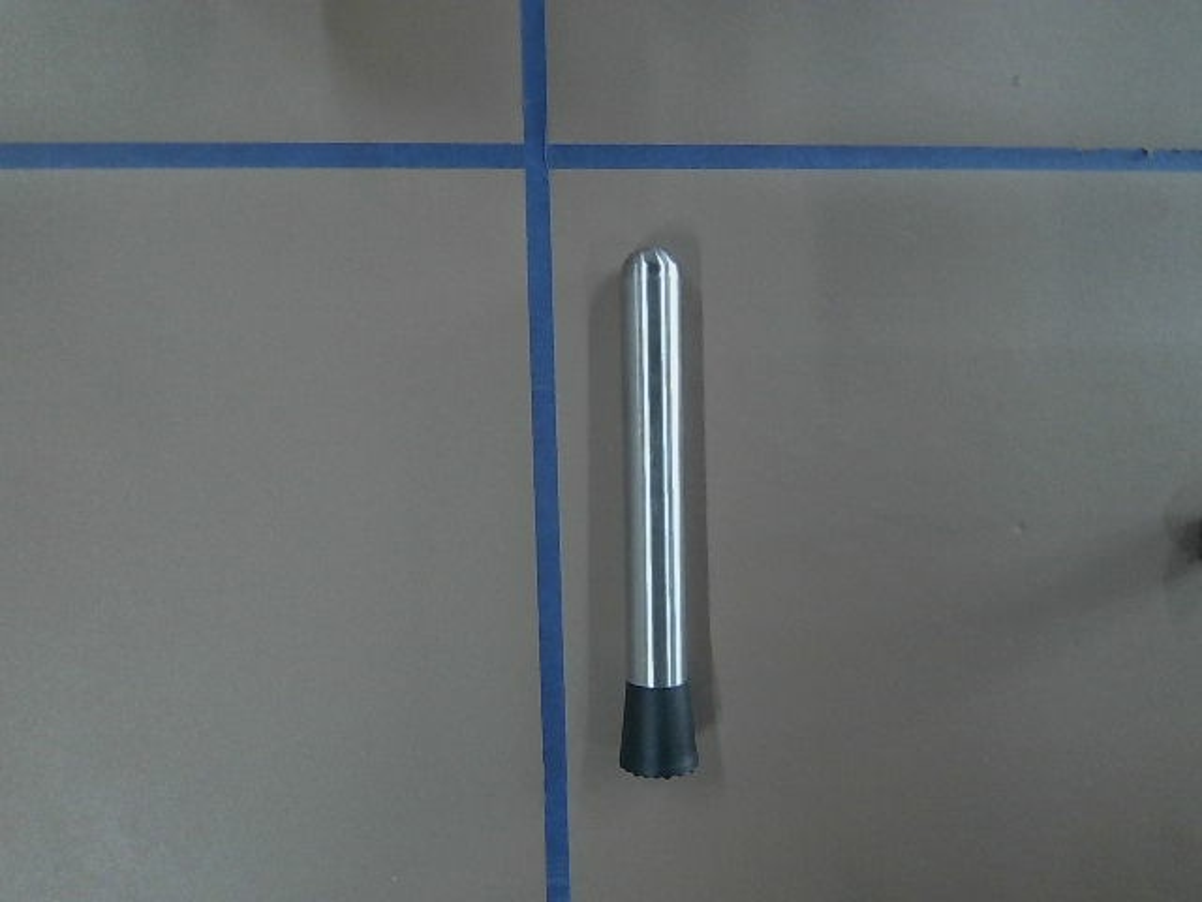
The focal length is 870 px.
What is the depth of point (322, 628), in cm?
35.2
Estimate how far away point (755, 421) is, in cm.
36.7
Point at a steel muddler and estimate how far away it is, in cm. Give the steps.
Position in the image: (654, 545)
Edge pixels: (659, 248), (659, 777)
Apparent size = 777 - 248 = 529 px
Actual size ≈ 20.8 cm
Distance from the camera = focal length · actual size / apparent size = 870 · 20.8 / 529 = 34.2 cm
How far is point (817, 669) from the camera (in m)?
0.375
